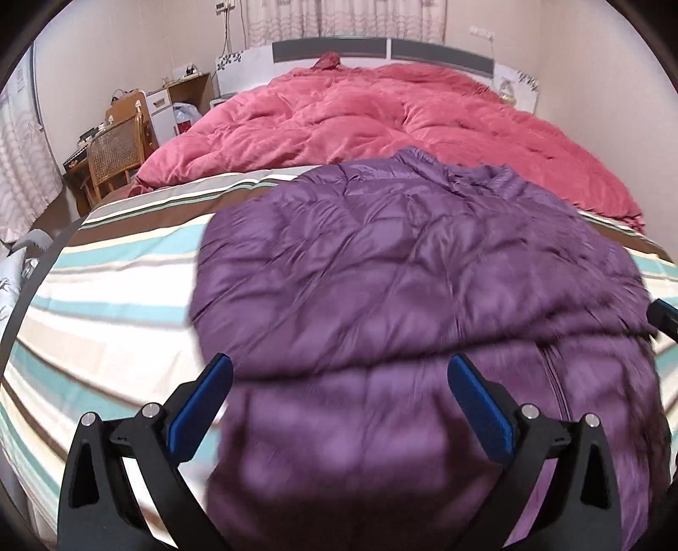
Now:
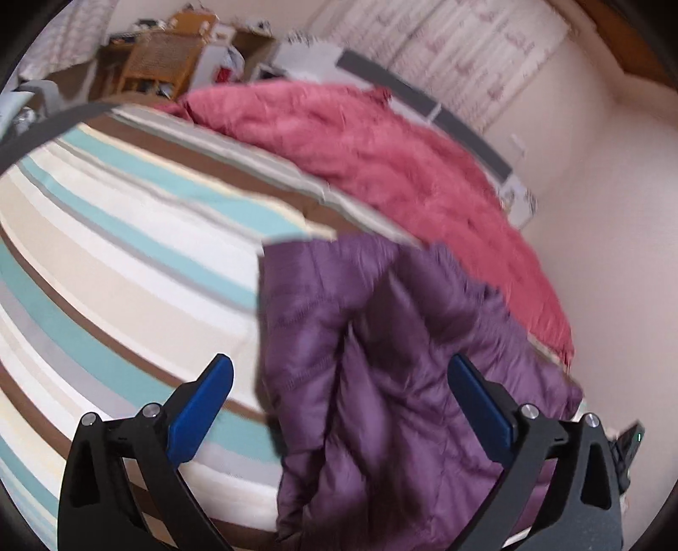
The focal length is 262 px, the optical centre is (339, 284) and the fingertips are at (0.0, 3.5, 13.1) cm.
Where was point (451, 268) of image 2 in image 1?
[420, 161]
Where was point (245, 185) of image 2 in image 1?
[180, 217]
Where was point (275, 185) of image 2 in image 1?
[209, 199]
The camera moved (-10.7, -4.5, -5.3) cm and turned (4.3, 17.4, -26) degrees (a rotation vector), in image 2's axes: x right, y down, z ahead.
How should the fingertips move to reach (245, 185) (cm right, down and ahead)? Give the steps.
In image 1: (180, 217)
Lens distortion: too large to triangulate
Estimated depth ≈ 26.9 cm
Right of the camera ≈ -10.7 cm
Down from the camera ≈ -11.2 cm
From the fingertips = (right, down, depth) − fingertips = (-10.7, -11.2, 26.9) − (0.0, 3.5, 13.1) = (-10.7, -14.7, 13.8) cm
Would the fingertips close on that exact spot? no
